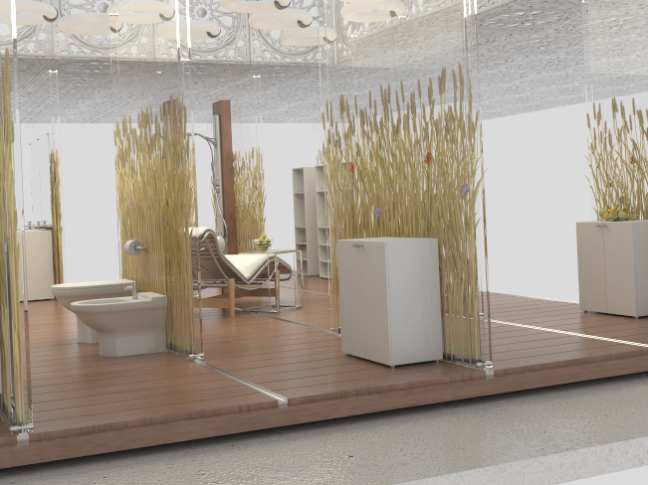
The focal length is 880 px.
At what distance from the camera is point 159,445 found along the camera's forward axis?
4229 millimetres

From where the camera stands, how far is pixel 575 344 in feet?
18.8

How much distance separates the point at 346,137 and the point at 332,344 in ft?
4.71

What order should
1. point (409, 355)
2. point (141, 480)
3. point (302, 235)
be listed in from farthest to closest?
point (302, 235)
point (409, 355)
point (141, 480)

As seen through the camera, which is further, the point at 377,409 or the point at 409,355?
the point at 409,355

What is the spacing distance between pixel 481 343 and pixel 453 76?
152 cm

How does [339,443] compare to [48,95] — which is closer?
[339,443]

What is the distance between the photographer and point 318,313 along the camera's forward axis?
781 centimetres

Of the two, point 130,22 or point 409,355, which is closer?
point 409,355

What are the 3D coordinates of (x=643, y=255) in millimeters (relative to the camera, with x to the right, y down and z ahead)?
(2397, 97, 6800)

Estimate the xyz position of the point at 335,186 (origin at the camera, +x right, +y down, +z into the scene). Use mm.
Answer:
(85, -406, 6365)

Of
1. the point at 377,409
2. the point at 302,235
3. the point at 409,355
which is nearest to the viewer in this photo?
the point at 377,409

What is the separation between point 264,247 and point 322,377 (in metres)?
3.29

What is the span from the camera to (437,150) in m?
5.20

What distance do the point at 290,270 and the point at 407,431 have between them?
4644mm

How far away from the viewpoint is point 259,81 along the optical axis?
428 inches

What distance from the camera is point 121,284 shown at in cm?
655

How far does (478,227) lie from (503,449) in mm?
1424

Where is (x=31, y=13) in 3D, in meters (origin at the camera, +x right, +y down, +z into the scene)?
(-3.09, -2.42, 9.06)

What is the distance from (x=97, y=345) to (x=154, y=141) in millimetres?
1569

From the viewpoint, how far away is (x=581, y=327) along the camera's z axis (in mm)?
6447

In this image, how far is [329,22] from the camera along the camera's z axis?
20.7ft

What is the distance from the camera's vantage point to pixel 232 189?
38.1ft
